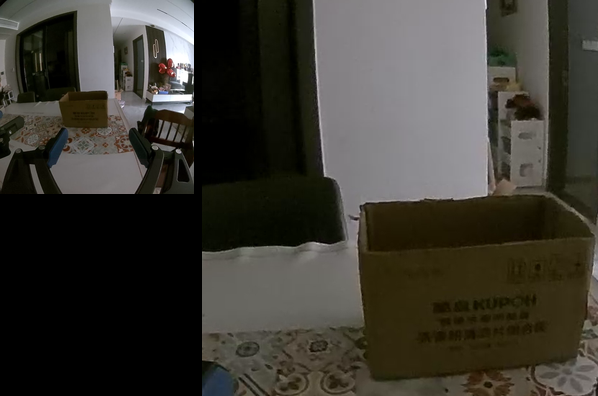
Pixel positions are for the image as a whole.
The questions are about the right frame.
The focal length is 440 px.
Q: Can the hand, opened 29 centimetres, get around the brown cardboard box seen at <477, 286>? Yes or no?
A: Yes
